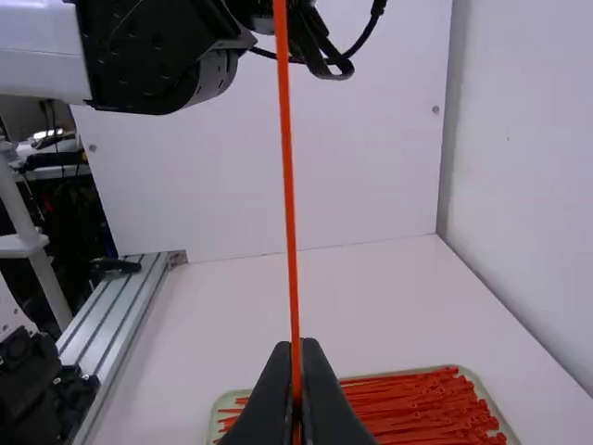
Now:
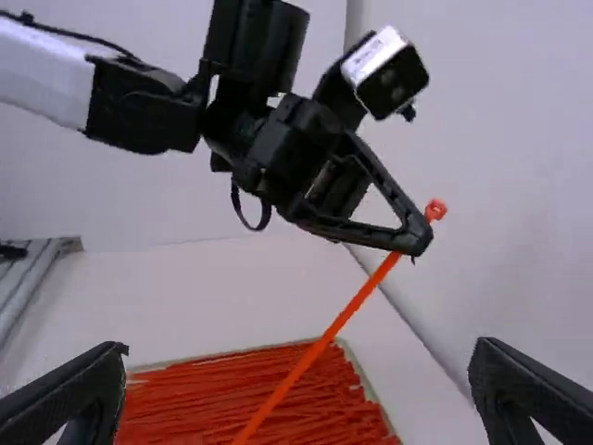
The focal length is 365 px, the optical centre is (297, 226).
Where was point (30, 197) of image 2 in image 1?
[141, 213]
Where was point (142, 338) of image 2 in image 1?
[248, 358]
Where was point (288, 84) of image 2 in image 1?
moved
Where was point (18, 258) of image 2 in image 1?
[134, 272]
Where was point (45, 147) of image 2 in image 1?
[153, 166]
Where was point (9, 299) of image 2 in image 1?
[128, 313]
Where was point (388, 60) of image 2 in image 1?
moved
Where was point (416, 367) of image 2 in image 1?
[571, 413]
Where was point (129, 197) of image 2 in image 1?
[228, 210]
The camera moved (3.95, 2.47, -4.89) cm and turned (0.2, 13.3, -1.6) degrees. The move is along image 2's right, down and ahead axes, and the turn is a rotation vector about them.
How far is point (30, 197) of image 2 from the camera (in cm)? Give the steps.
Match in image 1: (141, 213)
Lens distortion: small
Without the rotation = (141, 213) rotated by (-0.2, -13.3, 1.6) degrees = (28, 206)
Disparity in y = 206 - 197 = 9 px, too small to triangulate
Estimated depth ≈ 76.5 cm
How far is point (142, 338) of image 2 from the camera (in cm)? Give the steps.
Match in image 1: (248, 358)
Lens distortion: small
Without the rotation = (248, 358) rotated by (-0.2, -13.3, 1.6) degrees = (153, 365)
Disparity in y = 365 - 338 = 27 px
Pixels from centre = 365 - 226 = 139 px
Depth = (focal length · move down - pixels from centre · move ahead) / disparity = (365 · 2.47 - 139 · (-4.89)) / 27 = (901.55 - (-679.71)) / 27 = 1581.26 / 27 = 58.6 cm
